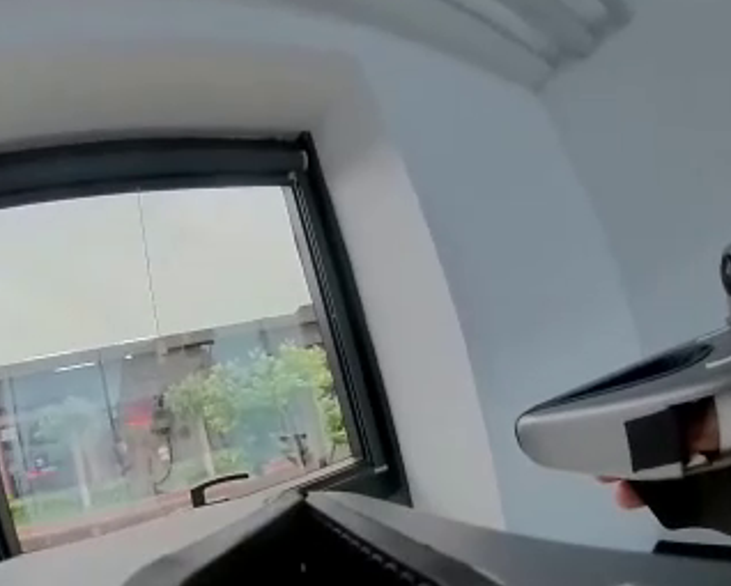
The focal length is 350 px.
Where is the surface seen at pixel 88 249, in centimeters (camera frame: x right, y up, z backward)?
(-54.8, 10.0, -56.1)

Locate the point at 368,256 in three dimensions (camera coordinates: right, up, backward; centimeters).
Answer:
(0.8, 7.9, -74.8)

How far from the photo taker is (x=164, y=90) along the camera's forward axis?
22.12 inches

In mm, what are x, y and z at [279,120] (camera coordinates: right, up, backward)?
(-194, 421, -782)

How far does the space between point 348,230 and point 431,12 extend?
1.958 ft

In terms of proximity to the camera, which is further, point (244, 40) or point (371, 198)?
point (371, 198)

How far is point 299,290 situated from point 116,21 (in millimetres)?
649

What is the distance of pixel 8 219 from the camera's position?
0.47 m

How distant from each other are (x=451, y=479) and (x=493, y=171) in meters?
0.68

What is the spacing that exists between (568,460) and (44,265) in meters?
0.81

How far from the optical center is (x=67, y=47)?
374mm

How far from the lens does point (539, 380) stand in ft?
2.26

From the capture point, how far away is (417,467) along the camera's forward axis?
689mm

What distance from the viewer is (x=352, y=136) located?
2.404 feet

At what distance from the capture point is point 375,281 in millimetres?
742

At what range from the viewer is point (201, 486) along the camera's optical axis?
1.838 feet

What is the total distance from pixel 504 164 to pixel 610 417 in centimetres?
87.8

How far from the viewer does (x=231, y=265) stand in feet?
2.39

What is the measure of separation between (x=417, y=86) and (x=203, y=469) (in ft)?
3.11

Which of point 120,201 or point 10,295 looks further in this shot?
point 120,201

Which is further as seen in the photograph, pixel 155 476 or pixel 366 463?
pixel 366 463
